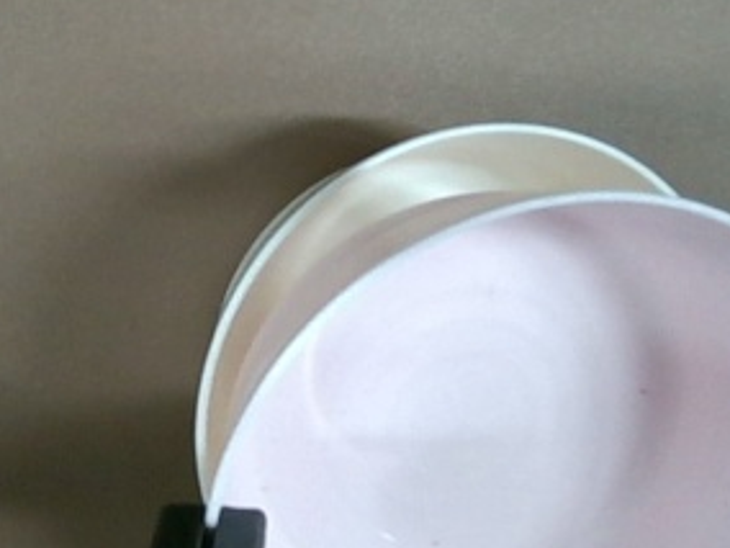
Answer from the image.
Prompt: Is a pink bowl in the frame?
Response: yep

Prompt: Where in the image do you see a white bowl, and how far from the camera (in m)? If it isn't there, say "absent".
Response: (x=343, y=207), 0.209 m

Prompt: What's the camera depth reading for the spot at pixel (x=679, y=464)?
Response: approx. 0.205 m

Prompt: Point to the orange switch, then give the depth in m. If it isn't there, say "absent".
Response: absent

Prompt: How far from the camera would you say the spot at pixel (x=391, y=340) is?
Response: approx. 0.200 m

